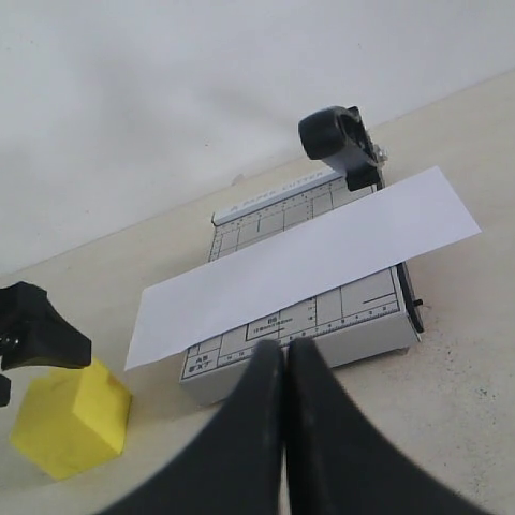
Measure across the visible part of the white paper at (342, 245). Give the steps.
True size: about 30.0 cm
Opposite edges: (135, 328), (458, 199)
Size in the image = sqrt((458 - 135)^2 + (328 - 199)^2) = 348 px
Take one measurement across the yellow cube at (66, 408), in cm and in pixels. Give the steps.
True size: about 8.1 cm
Opposite edges: (50, 373), (93, 466)
Size in the image = sqrt((93 - 50)^2 + (466 - 373)^2) = 102 px
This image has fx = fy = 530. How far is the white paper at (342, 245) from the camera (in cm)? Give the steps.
Depth = focal length * true size / size in the image = 530 * 30.0 / 348 = 45.7 cm
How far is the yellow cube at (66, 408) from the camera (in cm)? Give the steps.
Depth = focal length * true size / size in the image = 530 * 8.1 / 102 = 42.1 cm
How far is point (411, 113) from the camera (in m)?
0.657
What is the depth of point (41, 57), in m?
0.636
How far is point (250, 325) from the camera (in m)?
0.409
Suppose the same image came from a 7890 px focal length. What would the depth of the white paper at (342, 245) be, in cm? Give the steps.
Depth = focal length * true size / size in the image = 7890 * 30.0 / 348 = 680.2 cm
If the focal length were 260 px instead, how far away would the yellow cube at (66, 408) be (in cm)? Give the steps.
Depth = focal length * true size / size in the image = 260 * 8.1 / 102 = 20.6 cm
